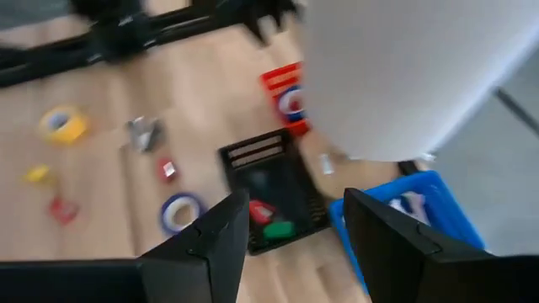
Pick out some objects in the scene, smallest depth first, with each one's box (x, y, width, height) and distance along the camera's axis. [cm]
1. large white object: [303, 0, 236, 161]; 16.7 cm
2. blue plastic bin: [329, 171, 155, 121]; 35.6 cm
3. green object: [263, 221, 32, 18]; 36.0 cm
4. red object: [249, 199, 26, 26]; 37.9 cm
5. blue tape roll: [160, 193, 46, 42]; 38.4 cm
6. red object: [49, 196, 30, 29]; 40.0 cm
7. red object: [157, 157, 20, 26]; 42.1 cm
8. black plastic basket: [219, 129, 110, 126]; 42.8 cm
9. red object: [290, 97, 12, 14]; 45.0 cm
10. blue tape roll: [278, 85, 26, 38]; 45.8 cm
11. yellow tape roll: [39, 106, 49, 38]; 45.8 cm
12. silver metal part: [127, 116, 35, 36]; 46.8 cm
13. red object: [260, 62, 50, 75]; 46.9 cm

